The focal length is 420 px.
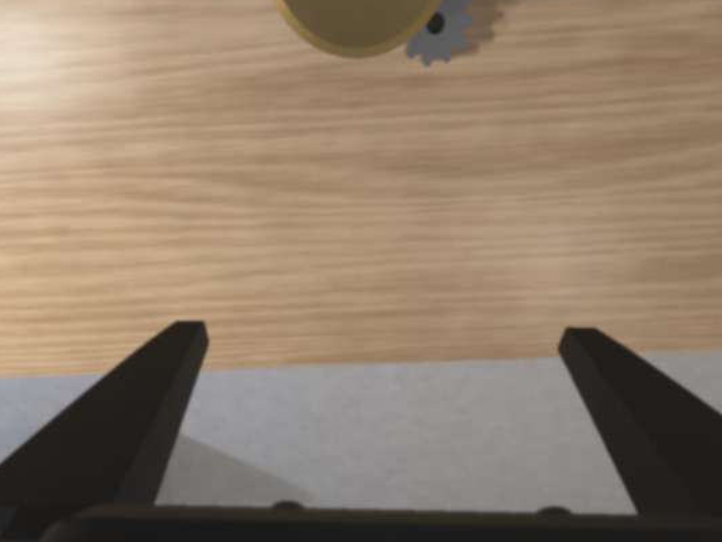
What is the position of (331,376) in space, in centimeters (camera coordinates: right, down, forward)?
(-10.7, 37.7, 149.1)

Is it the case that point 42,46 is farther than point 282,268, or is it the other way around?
point 282,268

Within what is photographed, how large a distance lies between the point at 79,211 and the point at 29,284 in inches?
3.95

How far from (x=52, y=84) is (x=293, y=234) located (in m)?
0.187

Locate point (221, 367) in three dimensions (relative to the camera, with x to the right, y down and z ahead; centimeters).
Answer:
(-14.2, 9.8, 41.9)

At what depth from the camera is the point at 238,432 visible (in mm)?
1670

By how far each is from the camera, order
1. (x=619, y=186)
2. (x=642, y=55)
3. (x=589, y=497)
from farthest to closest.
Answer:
(x=589, y=497)
(x=619, y=186)
(x=642, y=55)

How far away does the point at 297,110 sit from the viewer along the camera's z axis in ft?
0.913

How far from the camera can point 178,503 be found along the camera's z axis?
198.8 cm

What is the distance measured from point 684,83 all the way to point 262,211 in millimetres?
295

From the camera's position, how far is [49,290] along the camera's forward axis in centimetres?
35.8

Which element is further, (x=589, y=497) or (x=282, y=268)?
(x=589, y=497)

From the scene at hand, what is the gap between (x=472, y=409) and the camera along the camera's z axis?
63.43 inches

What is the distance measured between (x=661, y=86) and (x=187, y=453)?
1.953 m

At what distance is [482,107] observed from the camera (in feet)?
0.924

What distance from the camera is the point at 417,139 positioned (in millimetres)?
292

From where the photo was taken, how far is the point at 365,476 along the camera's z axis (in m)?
1.870
